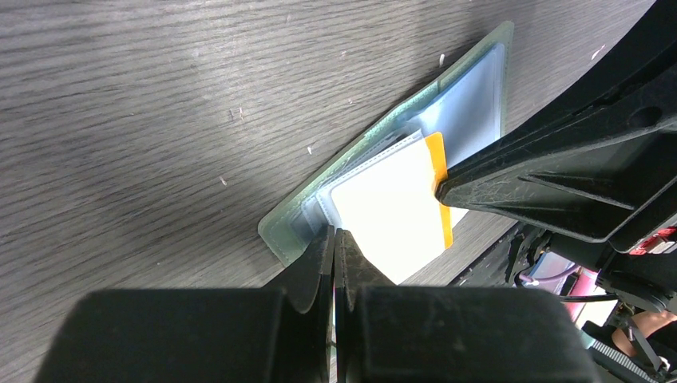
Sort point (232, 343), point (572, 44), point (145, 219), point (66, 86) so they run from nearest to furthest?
1. point (232, 343)
2. point (66, 86)
3. point (145, 219)
4. point (572, 44)

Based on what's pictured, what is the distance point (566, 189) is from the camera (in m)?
0.149

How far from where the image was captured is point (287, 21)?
0.104m

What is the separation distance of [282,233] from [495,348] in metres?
0.112

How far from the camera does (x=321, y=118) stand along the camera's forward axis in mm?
128

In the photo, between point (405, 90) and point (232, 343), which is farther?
point (405, 90)

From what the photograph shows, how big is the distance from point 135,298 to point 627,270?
0.447 metres

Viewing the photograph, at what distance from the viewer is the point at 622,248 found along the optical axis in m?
0.154

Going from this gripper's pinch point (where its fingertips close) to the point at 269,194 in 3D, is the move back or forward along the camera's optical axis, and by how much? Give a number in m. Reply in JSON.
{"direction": "back", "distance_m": 0.023}

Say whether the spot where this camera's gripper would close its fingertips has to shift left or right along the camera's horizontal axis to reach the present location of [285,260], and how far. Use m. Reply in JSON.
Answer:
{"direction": "left", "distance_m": 0.019}

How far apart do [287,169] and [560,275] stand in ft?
1.680

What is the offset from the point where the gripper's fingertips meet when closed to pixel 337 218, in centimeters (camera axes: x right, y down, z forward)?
(0.3, -0.7, 0.2)

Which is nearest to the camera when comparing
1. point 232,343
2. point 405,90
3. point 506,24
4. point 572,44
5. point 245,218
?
point 232,343

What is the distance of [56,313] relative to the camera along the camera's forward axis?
94 mm

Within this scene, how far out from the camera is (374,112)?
0.145 m

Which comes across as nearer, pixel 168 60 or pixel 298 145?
pixel 168 60

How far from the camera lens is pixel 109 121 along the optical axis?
8.4 centimetres

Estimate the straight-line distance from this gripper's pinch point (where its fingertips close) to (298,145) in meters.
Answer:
0.044

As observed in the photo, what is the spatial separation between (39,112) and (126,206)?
0.030 metres

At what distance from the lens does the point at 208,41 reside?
9.2cm

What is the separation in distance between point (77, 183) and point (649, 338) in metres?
1.675

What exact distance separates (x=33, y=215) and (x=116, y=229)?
0.061 ft

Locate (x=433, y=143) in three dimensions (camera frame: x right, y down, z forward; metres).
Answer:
(0.042, -0.022, 0.155)

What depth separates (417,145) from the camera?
0.498 feet

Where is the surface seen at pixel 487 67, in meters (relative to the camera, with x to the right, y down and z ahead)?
(0.080, -0.067, 0.184)

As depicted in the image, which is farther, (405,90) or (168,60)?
(405,90)

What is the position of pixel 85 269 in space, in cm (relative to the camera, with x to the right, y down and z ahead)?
(-7.0, 2.1, 9.5)
